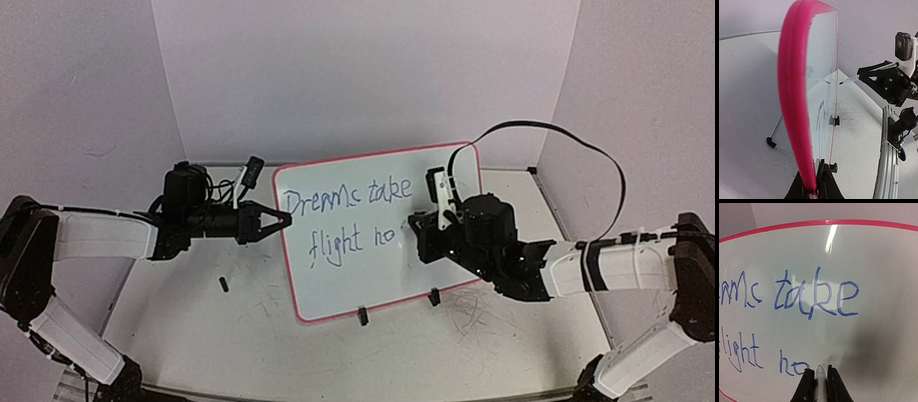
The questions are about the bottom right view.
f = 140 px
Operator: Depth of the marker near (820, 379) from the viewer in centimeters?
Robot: 8.1 cm
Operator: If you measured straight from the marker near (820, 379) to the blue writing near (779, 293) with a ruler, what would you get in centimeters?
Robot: 9.7 cm
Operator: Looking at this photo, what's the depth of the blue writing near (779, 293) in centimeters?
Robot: 14.6 cm
